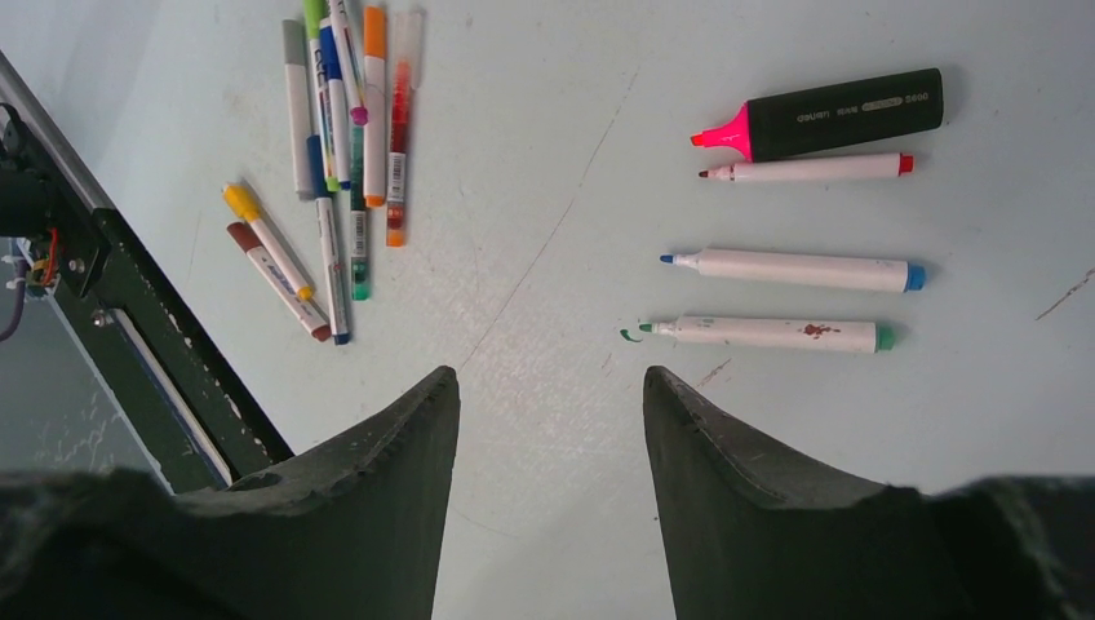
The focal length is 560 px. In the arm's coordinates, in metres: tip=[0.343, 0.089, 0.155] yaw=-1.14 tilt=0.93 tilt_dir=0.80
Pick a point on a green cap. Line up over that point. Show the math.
Green cap: at (883, 332)
Spot straight below the gripper: (679, 335)
Error right in the picture ≈ 0.089 m
Error up in the picture ≈ 0.004 m
Picture right, in the arm's axes = (cos(yaw), sin(yaw)) = (cos(-1.14), sin(-1.14)) = (0.418, -0.909)
Picture up, in the arm's axes = (-sin(yaw), cos(yaw)) = (0.909, 0.418)
Move = error right · picture right + error up · picture up = 0.089 · (0.418, -0.909) + 0.004 · (0.909, 0.418) = (0.041, -0.079) m
Goal = tip + move = (0.343, 0.089) + (0.041, -0.079) = (0.384, 0.010) m
Distance to move = √(0.041² + (-0.079)²) = 0.089 m
Lined up to begin with (within 0.02 m)? 0.089 ≥ 0.02, so no
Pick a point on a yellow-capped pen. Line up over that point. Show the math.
Yellow-capped pen: at (240, 200)
Spot straight below the gripper: (679, 335)
Error right in the picture ≈ -0.320 m
Error up in the picture ≈ 0.090 m
Picture right, in the arm's axes = (cos(yaw), sin(yaw)) = (cos(-1.14), sin(-1.14)) = (0.418, -0.909)
Picture up, in the arm's axes = (-sin(yaw), cos(yaw)) = (0.909, 0.418)
Move = error right · picture right + error up · picture up = -0.320 · (0.418, -0.909) + 0.090 · (0.909, 0.418) = (-0.052, 0.329) m
Goal = tip + move = (0.343, 0.089) + (-0.052, 0.329) = (0.291, 0.418) m
Distance to move = √((-0.052)² + 0.329²) = 0.333 m
Lined up to begin with (within 0.02 m)? 0.333 ≥ 0.02, so no
